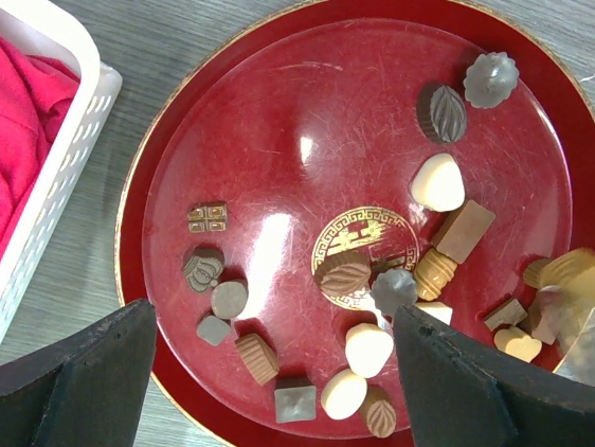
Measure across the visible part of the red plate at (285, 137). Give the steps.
Physical size ≈ 29.3 cm
Edge pixels: (174, 402), (522, 34)
Size in the image = sqrt((522 - 174)^2 + (402 - 34)^2) = 506 px
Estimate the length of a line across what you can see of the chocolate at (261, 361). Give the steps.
Physical size ≈ 3.4 cm
Edge pixels: (244, 336), (273, 378)
Size in the image = sqrt((273 - 244)^2 + (378 - 336)^2) = 51 px
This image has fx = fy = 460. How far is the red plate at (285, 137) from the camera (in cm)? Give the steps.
Depth = focal length * physical size / size in the image = 460 * 29.3 / 506 = 26.6 cm
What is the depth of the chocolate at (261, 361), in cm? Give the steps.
Depth = focal length * physical size / size in the image = 460 * 3.4 / 51 = 30.7 cm
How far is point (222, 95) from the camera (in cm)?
25.6
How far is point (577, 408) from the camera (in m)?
0.060
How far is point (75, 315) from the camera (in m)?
0.295
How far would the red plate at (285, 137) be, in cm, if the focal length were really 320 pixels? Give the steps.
Depth = focal length * physical size / size in the image = 320 * 29.3 / 506 = 18.5 cm
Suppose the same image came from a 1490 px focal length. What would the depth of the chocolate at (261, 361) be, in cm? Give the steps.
Depth = focal length * physical size / size in the image = 1490 * 3.4 / 51 = 99.3 cm
